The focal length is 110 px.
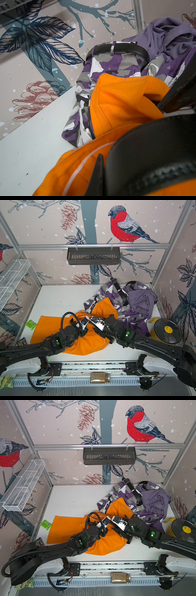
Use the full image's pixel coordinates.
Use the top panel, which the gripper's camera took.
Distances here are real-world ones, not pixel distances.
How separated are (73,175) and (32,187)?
0.20 meters

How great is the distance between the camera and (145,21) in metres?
0.67

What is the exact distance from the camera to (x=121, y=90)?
0.27 meters

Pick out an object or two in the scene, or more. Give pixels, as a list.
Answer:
- black belt [170,149]

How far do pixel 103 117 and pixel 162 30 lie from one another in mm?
435

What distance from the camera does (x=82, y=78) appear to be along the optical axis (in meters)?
0.51

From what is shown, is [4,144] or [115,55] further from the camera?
[4,144]

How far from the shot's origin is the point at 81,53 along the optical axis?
1.988 feet

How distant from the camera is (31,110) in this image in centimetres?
57.2

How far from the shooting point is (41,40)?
501 mm

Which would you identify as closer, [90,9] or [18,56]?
[18,56]

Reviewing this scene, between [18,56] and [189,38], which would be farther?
[18,56]

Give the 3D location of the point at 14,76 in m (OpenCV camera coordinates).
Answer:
(-0.355, -0.088, 0.496)

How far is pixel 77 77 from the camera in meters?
0.64

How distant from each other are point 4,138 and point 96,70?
47.9 centimetres

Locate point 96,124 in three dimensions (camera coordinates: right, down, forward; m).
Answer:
(-0.003, 0.057, 0.259)

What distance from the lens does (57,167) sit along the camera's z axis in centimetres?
18.7

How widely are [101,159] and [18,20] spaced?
573 millimetres
